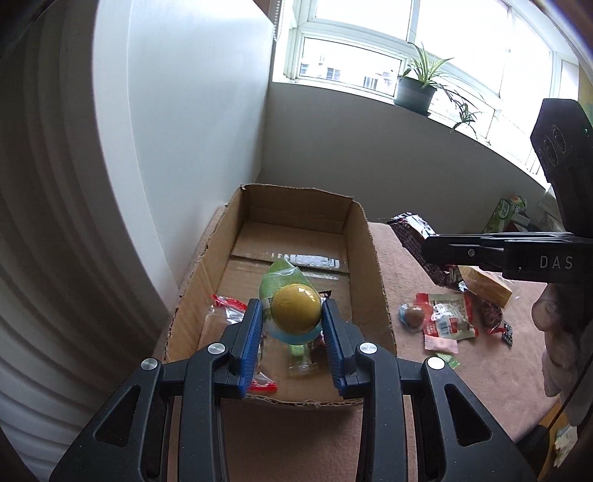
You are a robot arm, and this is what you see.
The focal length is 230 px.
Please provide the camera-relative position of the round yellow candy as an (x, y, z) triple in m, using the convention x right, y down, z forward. (0.002, 0.029, 0.114)
